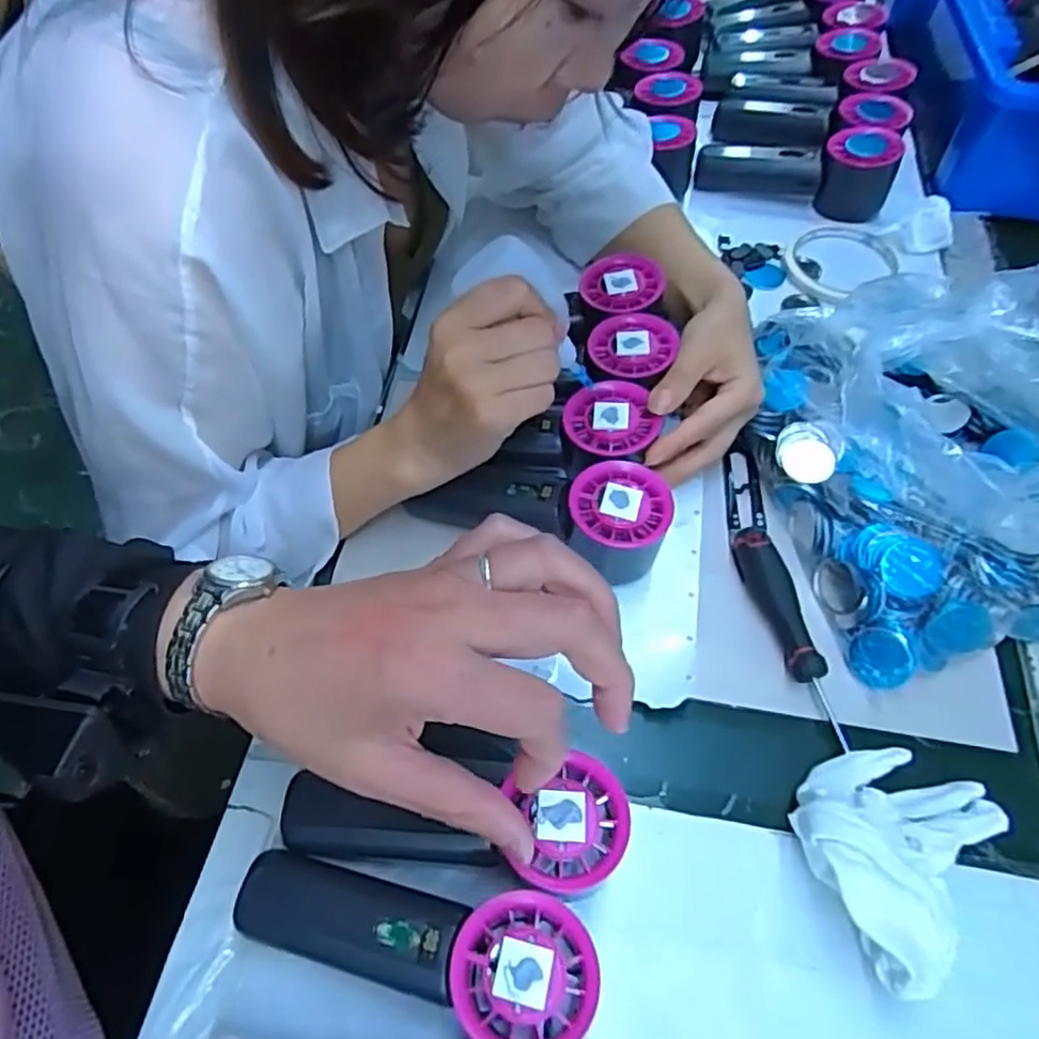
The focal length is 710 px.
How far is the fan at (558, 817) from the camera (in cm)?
32.0
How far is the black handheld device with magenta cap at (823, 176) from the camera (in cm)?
60.8
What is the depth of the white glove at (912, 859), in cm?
32.3
